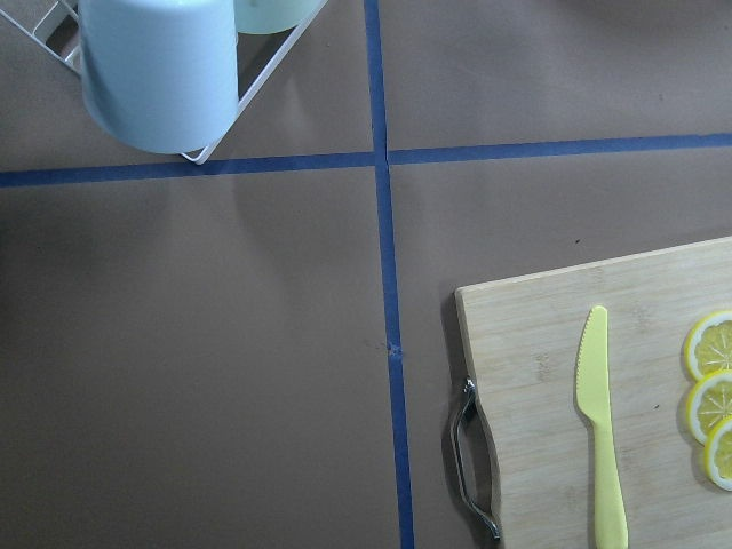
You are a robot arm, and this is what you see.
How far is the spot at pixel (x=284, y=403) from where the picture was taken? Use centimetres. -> approximately 36.8 cm
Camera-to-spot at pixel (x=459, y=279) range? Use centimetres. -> approximately 37.6 cm
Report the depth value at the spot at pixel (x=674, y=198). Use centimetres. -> approximately 38.6 cm
